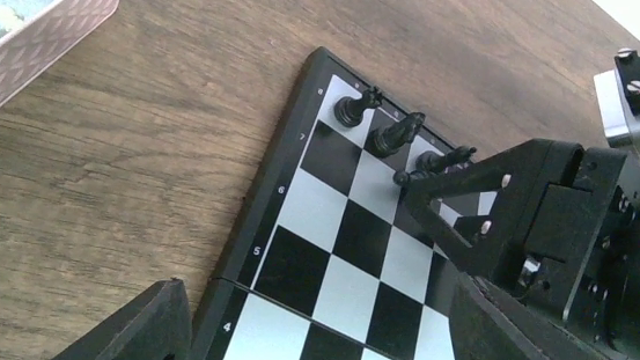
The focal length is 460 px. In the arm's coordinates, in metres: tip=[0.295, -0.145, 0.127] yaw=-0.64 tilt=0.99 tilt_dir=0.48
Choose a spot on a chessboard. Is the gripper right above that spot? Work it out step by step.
Chessboard: pixel (322, 315)
Going straight down, the gripper lands at: (162, 322)
Error right in the picture ~ 0.068 m
Error up in the picture ~ 0.003 m
Picture right, in the arm's axes = (cos(yaw), sin(yaw)) = (cos(-0.64), sin(-0.64)) = (0.802, -0.597)
Picture up, in the arm's axes = (-sin(yaw), cos(yaw)) = (0.597, 0.802)
Move = error right * picture right + error up * picture up = 0.068 * (0.802, -0.597) + 0.003 * (0.597, 0.802) = (0.056, -0.038) m
New position = tip + move = (0.295, -0.145) + (0.056, -0.038) = (0.351, -0.183) m
Length of the move = sqrt(0.056**2 + (-0.038)**2) = 0.068 m
Lined up (within 0.02 m)? 0.068 >= 0.02, so no
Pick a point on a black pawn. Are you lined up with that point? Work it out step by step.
Black pawn: pixel (351, 108)
Going straight down, the gripper lands at: (162, 322)
Error right in the picture ~ 0.080 m
Error up in the picture ~ 0.108 m
Picture right, in the arm's axes = (cos(yaw), sin(yaw)) = (cos(-0.64), sin(-0.64)) = (0.802, -0.597)
Picture up, in the arm's axes = (-sin(yaw), cos(yaw)) = (0.597, 0.802)
Move = error right * picture right + error up * picture up = 0.080 * (0.802, -0.597) + 0.108 * (0.597, 0.802) = (0.129, 0.039) m
New position = tip + move = (0.295, -0.145) + (0.129, 0.039) = (0.424, -0.106) m
Length of the move = sqrt(0.129**2 + 0.039**2) = 0.135 m
Lined up (within 0.02 m)? 0.135 >= 0.02, so no
